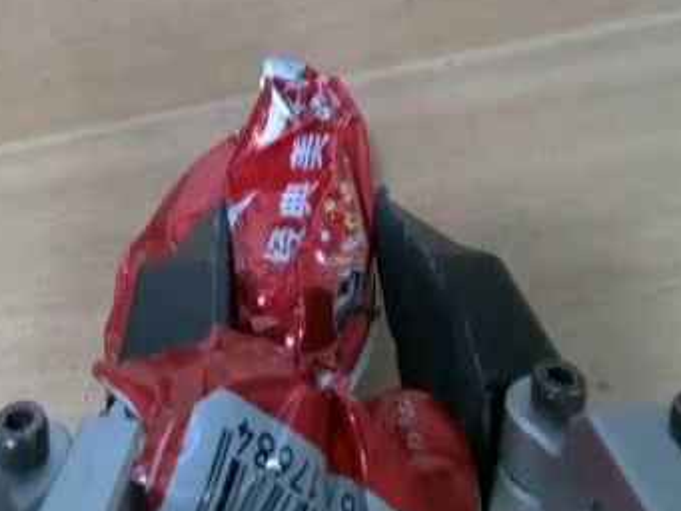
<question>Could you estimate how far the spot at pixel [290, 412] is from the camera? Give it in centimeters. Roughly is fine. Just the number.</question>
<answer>8</answer>
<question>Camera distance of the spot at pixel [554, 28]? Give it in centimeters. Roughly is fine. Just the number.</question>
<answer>16</answer>
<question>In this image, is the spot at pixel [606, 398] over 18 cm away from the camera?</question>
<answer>Nope.</answer>
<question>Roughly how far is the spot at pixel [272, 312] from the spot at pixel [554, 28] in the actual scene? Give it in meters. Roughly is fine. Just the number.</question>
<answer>0.09</answer>
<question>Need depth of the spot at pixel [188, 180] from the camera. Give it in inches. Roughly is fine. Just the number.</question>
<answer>5</answer>
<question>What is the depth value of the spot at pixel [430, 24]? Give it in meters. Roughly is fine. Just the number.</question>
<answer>0.17</answer>
